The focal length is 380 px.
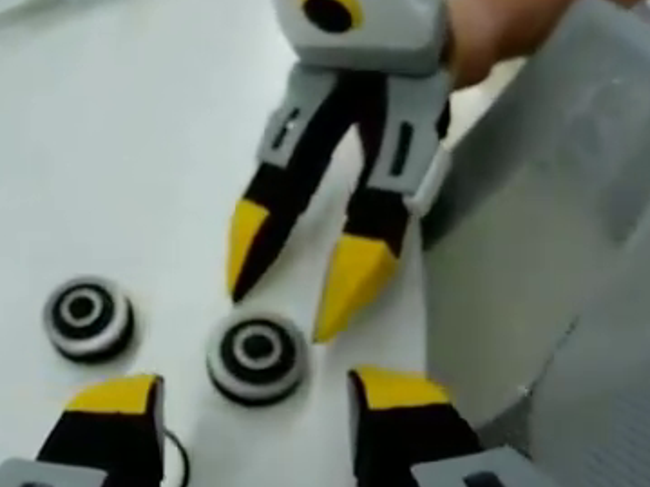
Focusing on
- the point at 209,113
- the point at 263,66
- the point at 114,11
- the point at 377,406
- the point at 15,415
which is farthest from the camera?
the point at 114,11

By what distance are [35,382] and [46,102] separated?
279 millimetres

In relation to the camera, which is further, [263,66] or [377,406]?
[263,66]

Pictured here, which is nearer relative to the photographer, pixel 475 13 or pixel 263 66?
pixel 475 13

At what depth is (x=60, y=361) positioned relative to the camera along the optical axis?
14.3 cm

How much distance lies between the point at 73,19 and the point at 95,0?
124 mm

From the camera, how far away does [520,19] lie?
211 millimetres

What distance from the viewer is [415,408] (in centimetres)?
9.0

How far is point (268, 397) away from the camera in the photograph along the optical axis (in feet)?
0.48

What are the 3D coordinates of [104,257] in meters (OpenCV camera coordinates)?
(-0.119, 0.011, 0.186)

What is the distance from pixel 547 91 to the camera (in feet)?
0.66

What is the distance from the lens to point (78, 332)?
138 millimetres

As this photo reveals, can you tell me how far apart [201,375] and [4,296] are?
4.67 inches

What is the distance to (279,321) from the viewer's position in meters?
0.17

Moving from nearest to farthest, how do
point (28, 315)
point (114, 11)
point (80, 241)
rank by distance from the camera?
point (28, 315), point (80, 241), point (114, 11)

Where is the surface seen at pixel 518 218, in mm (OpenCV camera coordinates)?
(123, -12, 222)

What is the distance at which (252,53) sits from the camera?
1.280 feet

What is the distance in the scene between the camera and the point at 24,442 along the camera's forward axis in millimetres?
113

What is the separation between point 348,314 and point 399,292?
5.9 centimetres

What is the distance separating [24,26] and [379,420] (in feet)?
2.40

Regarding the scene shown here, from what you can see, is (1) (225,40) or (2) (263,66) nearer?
(2) (263,66)

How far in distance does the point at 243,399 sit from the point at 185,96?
269mm

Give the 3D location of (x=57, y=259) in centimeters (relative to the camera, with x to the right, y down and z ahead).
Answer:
(-14.7, 1.3, 17.7)
